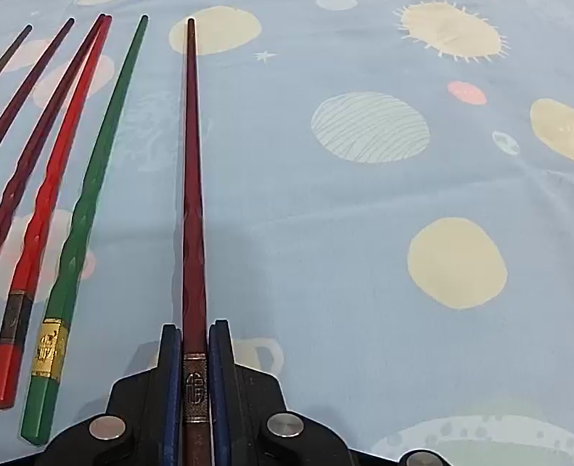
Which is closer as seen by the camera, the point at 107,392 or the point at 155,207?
the point at 107,392

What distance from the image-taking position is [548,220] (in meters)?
0.15

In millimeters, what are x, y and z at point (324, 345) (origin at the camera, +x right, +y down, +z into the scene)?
(11, 32, 127)

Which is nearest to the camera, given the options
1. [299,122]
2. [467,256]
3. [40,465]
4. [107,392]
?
[40,465]

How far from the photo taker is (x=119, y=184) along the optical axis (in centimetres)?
16.4

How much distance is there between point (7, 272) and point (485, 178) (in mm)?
183

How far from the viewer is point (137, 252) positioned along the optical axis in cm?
14.5

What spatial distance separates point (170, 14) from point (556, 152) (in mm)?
225

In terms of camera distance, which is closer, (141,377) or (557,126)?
(141,377)

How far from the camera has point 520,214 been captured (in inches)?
6.02

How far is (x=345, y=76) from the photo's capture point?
0.661 feet

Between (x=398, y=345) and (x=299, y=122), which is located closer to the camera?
(x=398, y=345)

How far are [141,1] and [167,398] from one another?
26.6 cm

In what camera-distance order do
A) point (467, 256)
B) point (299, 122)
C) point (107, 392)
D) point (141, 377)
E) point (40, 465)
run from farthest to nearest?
point (299, 122) > point (467, 256) > point (107, 392) > point (141, 377) > point (40, 465)

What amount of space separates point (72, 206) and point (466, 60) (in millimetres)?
203

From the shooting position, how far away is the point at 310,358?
0.12 meters

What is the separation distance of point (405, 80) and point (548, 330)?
128 millimetres

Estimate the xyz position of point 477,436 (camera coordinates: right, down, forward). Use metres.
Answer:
(0.056, 0.055, 0.109)

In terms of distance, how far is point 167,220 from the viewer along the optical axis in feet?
0.50

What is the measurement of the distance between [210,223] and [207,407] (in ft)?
0.21

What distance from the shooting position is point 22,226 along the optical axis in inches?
5.97

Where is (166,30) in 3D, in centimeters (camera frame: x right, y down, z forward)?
(-6.5, -11.7, 23.4)

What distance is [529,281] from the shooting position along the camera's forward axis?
0.14 meters
